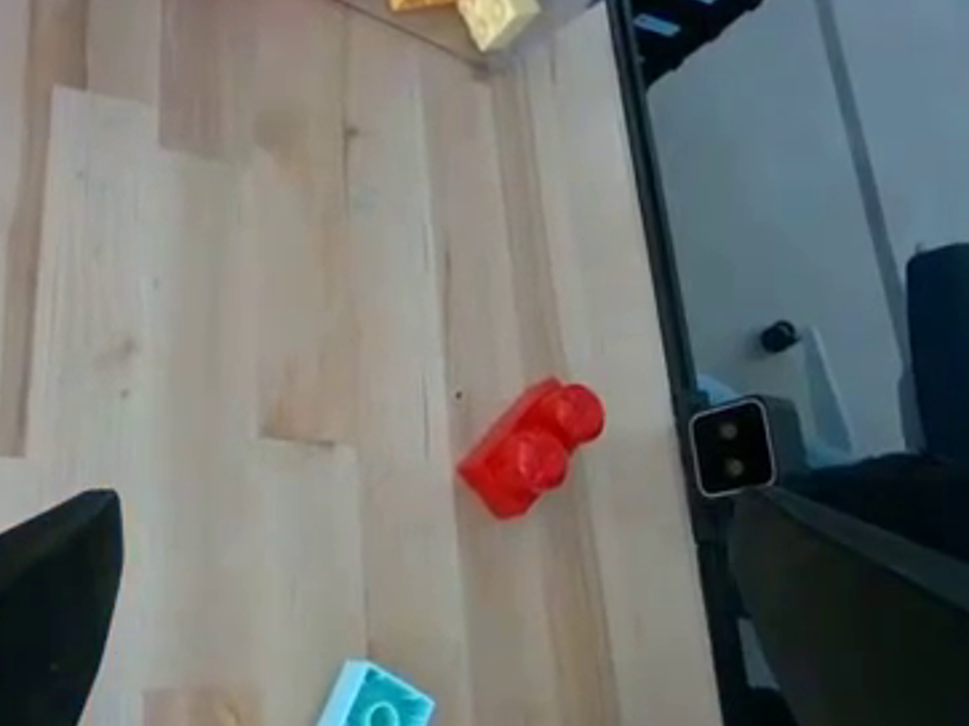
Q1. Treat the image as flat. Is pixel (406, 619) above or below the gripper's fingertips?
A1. Below.

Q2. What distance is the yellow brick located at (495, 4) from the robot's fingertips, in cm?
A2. Approximately 40.0 cm.

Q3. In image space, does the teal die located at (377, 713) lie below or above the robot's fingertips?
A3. Below.

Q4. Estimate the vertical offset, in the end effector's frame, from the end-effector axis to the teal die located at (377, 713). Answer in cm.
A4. Down 17.1 cm.

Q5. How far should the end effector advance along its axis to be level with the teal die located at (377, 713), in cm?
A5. Approximately 15.9 cm.

